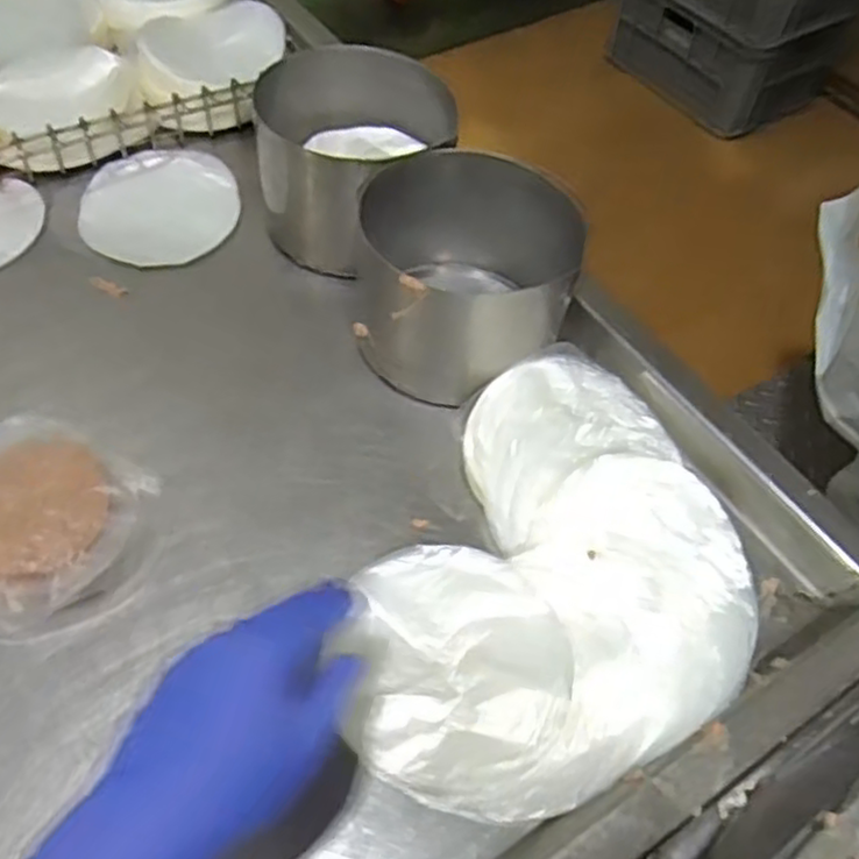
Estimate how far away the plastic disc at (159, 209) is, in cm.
66.0
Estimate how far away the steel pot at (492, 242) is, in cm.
55.2
